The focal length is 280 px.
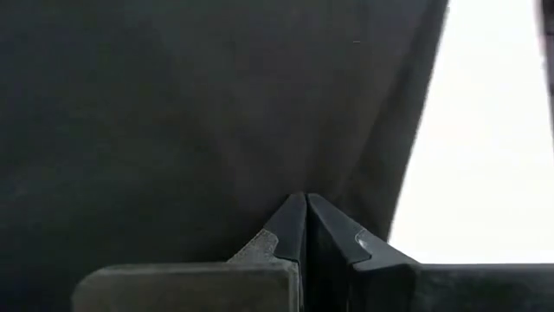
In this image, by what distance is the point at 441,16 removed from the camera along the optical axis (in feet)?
0.606

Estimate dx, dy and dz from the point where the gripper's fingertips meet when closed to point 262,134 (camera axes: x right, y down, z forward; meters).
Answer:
(-0.018, -0.030, 0.024)

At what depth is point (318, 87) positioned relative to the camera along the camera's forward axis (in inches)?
5.82

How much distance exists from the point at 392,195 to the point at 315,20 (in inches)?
4.10

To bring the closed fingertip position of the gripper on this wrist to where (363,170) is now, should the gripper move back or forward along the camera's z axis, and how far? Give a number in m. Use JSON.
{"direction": "forward", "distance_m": 0.035}

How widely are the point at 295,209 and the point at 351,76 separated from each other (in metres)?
0.098

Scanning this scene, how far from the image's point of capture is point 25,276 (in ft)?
0.328

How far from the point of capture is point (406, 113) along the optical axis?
165mm

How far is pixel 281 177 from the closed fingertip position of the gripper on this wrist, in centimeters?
2.4

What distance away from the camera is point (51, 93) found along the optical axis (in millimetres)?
111

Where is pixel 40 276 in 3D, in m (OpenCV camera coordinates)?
(-0.088, 0.043, 0.102)

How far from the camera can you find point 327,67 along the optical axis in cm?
15.2

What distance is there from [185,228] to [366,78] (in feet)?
0.407

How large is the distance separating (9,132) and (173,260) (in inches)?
3.11

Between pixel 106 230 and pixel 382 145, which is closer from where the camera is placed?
pixel 106 230

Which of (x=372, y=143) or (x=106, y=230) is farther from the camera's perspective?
(x=372, y=143)

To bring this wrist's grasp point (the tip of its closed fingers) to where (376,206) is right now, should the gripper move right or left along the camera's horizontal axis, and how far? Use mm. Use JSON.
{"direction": "right", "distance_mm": 39}

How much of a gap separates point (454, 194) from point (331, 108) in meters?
0.089

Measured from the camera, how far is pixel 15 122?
0.348 ft

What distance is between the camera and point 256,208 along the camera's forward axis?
124 mm

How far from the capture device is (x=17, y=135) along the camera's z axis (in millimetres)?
106

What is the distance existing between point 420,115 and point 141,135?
0.504 ft

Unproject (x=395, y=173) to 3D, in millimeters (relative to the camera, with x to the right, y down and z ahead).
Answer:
(62, 8, 150)

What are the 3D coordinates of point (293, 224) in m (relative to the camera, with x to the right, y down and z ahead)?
(0.004, 0.018, 0.078)
